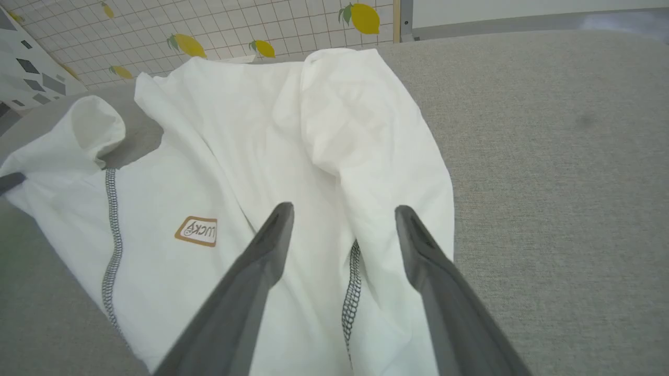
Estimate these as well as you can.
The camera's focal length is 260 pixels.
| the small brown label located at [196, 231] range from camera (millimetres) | 207 |
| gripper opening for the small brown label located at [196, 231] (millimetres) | 21 |
